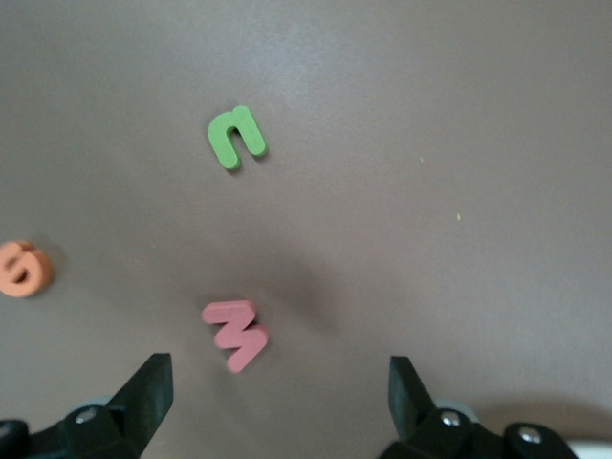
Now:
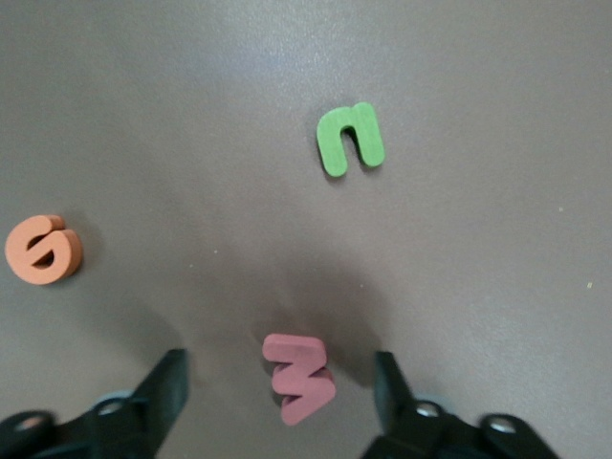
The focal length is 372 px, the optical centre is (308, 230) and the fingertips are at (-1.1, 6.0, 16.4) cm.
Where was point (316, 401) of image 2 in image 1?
[253, 349]
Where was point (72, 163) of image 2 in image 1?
[28, 197]
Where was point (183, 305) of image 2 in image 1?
[137, 293]
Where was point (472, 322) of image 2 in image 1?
[373, 264]
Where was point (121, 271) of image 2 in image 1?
[85, 274]
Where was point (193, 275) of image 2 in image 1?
[140, 268]
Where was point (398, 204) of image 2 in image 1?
[288, 181]
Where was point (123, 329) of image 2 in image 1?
[96, 321]
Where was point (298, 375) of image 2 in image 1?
[234, 331]
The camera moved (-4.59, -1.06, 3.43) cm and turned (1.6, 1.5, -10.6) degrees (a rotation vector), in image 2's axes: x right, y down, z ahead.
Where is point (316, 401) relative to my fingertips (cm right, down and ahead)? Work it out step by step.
Match in image 1: (253, 349)
Lens distortion: small
With the camera's turn undone = (253, 349) rotated by (-1.6, -1.5, 10.6) degrees = (220, 348)
Parallax in x = 220 - 316 = -96 px
Pixels from centre = 220 - 308 = -88 px
Depth = (focal length * move right - pixels from centre * move ahead) / parallax = (372 * (-4.59) - (-88) * 3.43) / (-96) = (-1707.48 - (-301.84)) / (-96) = -1405.64 / (-96) = 14.6 cm
Right of the camera = (x - centre x) * depth / focal length = (316 - 308) * 14.6 / 372 = 0.3 cm
Down from the camera = (y - centre y) * depth / focal length = (401 - 230) * 14.6 / 372 = 6.7 cm
Offset = (right, down, depth) - fingertips = (0.3, 6.7, 14.6) - (-1.1, 6.0, 16.4) = (1.4, 0.7, -1.8) cm
Would closing now pinch that exact spot? yes
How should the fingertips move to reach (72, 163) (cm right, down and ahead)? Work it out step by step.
Match in image 1: (28, 197)
Lens distortion: small
With the camera's turn undone = (28, 197) rotated by (-1.6, -1.5, 10.6) degrees = (24, 154)
Parallax in x = 24 - 72 = -48 px
Pixels from centre = 24 - 308 = -284 px
Depth = (focal length * move right - pixels from centre * move ahead) / parallax = (372 * (-4.59) - (-284) * 3.43) / (-48) = (-1707.48 - (-974.12)) / (-48) = -733.36 / (-48) = 15.3 cm
Right of the camera ~ -9.9 cm
Down from the camera ~ -2.8 cm
Offset = (right, down, depth) - fingertips = (-9.9, -2.8, 15.3) - (-1.1, 6.0, 16.4) = (-8.8, -8.8, -1.1) cm
Would closing now pinch that exact spot? no
